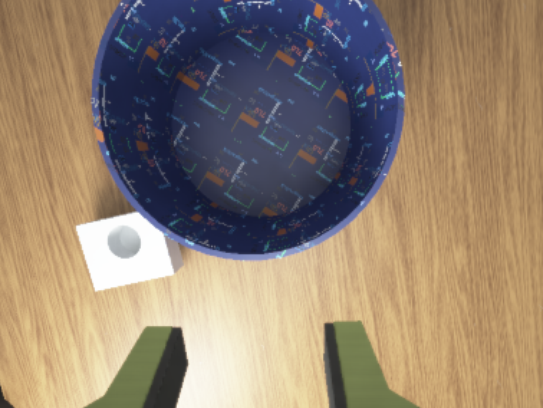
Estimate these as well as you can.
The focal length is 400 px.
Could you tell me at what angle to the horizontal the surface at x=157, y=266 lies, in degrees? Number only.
0
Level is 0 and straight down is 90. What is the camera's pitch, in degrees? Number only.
84
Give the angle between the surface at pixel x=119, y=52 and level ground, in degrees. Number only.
86
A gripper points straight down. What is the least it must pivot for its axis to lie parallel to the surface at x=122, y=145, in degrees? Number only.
4
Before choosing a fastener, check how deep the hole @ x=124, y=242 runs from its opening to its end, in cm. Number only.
2.9
